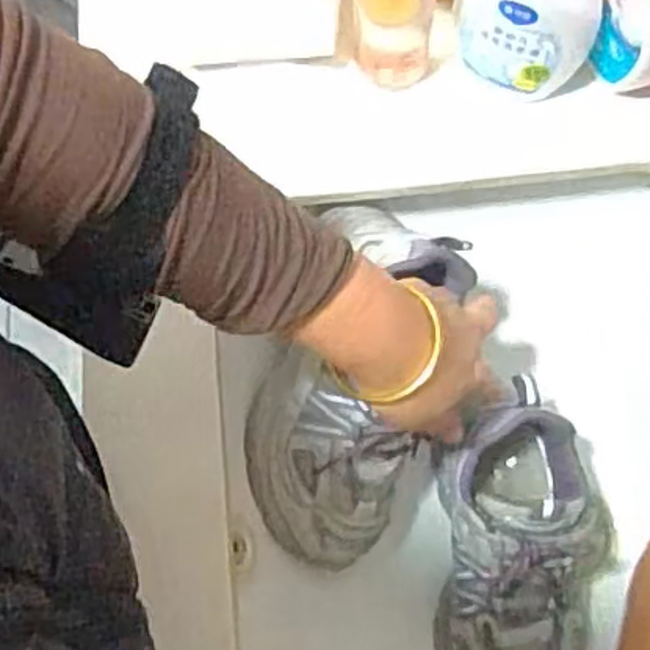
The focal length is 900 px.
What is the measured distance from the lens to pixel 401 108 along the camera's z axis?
58.5 cm

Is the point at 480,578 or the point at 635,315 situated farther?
the point at 635,315

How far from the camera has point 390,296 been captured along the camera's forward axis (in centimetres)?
41.5

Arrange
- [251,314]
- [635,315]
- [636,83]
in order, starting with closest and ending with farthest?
1. [251,314]
2. [636,83]
3. [635,315]

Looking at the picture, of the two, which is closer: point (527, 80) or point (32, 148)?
point (32, 148)

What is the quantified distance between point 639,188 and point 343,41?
0.215m

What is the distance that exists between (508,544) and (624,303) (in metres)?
0.210

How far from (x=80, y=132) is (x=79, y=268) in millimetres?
76

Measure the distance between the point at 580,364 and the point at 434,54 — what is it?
0.796 feet

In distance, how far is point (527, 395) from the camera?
0.564 meters

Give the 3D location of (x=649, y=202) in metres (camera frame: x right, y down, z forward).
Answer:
(0.215, -0.081, 0.589)

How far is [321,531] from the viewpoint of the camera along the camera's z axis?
1.751 ft

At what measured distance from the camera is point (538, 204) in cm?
60.3

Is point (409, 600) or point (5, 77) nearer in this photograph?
point (5, 77)

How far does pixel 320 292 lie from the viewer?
38.6cm

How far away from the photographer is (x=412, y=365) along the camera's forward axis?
0.430 meters

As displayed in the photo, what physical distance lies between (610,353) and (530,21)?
25.1cm

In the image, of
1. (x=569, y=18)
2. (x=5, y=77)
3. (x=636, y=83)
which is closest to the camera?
(x=5, y=77)

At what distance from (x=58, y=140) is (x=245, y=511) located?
0.951 ft

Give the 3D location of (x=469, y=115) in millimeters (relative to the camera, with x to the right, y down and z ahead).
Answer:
(94, -136, 583)

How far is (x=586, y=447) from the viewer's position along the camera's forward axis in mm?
655

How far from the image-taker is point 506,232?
0.616 m

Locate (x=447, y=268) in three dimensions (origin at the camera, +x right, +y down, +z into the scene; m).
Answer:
(0.073, -0.033, 0.533)
